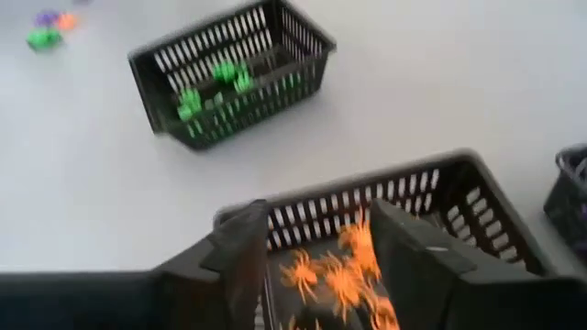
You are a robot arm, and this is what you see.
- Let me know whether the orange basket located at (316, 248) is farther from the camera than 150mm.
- yep
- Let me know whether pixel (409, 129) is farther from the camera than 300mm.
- nope
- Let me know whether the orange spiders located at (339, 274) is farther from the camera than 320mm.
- nope
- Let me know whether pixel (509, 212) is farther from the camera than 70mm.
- yep
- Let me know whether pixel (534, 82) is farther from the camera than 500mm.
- nope
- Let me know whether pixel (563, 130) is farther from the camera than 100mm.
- yep
